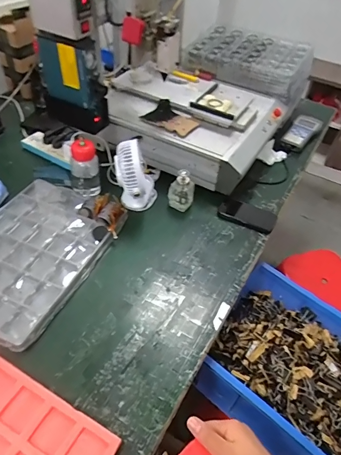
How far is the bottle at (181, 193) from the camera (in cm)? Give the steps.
Edge pixels: (188, 171), (173, 208)
Physical span ≈ 11.5 cm
Span in the image = sqrt((188 - 173)^2 + (208 - 171)^2) = 40 px
Focal length ≈ 350 px
Distance from the camera = focal length * physical span / span in the image = 350 * 11.5 / 40 = 100.6 cm
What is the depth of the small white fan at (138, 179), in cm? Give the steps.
Edge pixels: (127, 140), (141, 211)
Physical span ≈ 19.8 cm
Span in the image = sqrt((141 - 127)^2 + (211 - 140)^2) = 72 px
Distance from the camera = focal length * physical span / span in the image = 350 * 19.8 / 72 = 96.2 cm
